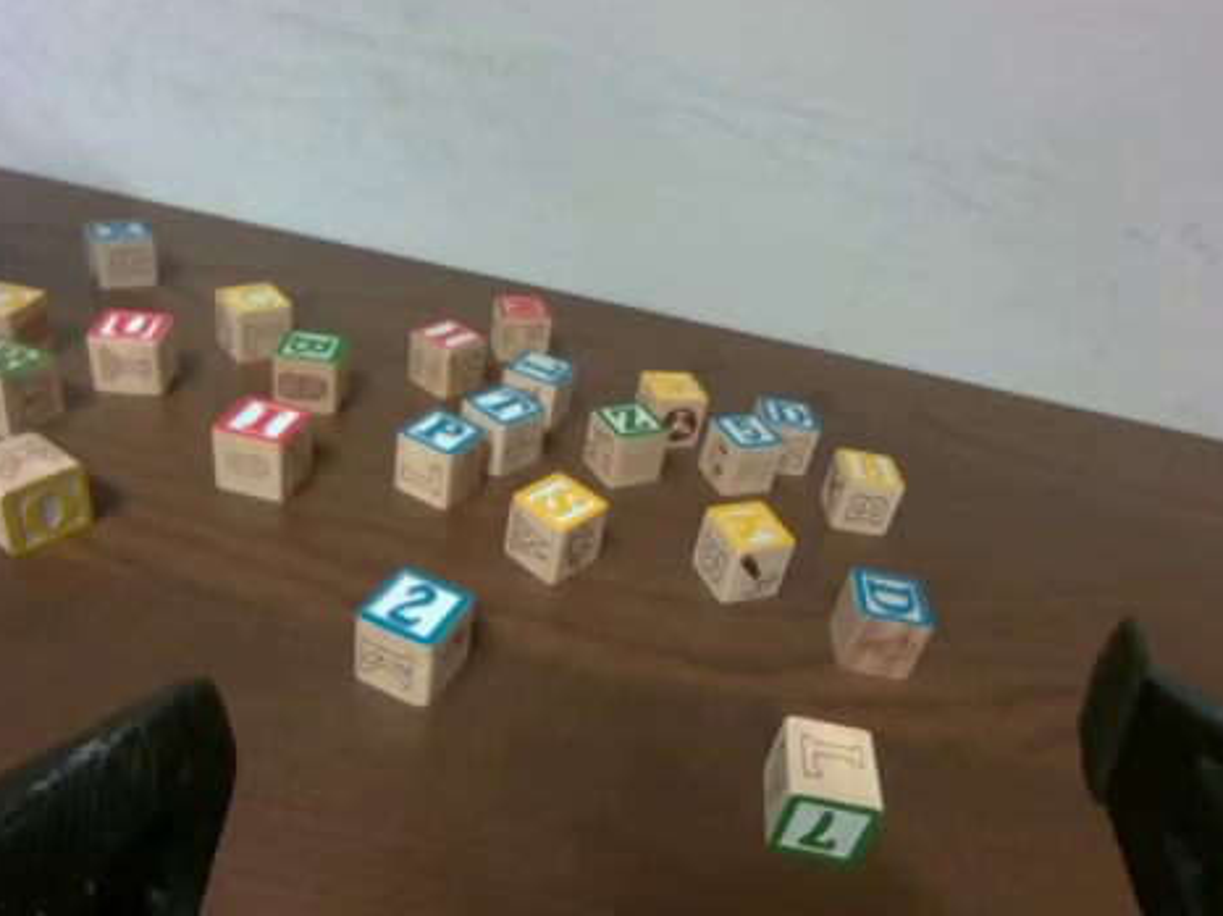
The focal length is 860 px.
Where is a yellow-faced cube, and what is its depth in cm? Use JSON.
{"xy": [746, 544], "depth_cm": 35.8}
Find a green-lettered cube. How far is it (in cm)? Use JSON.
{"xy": [822, 796], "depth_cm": 26.0}
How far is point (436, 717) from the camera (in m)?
0.291
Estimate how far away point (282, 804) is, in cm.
25.4
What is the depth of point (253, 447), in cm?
34.9
